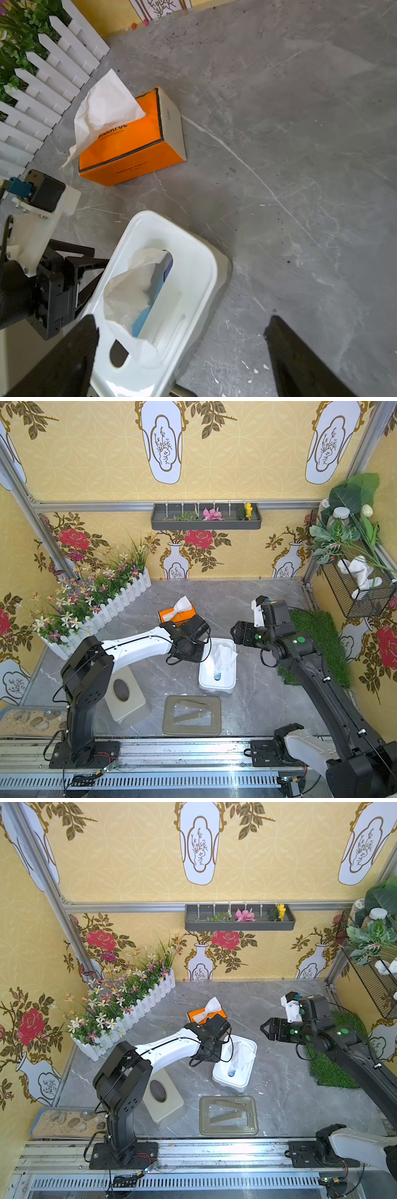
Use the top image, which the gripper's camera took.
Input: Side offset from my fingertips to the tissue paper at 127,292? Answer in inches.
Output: 2.0 in left.
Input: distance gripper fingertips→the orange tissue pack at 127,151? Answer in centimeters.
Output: 26.0 cm.
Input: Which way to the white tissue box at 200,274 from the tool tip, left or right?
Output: Right.
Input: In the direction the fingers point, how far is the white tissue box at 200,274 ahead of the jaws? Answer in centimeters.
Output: 11.5 cm.
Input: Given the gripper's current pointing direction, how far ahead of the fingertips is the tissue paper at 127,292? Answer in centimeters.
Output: 10.2 cm.
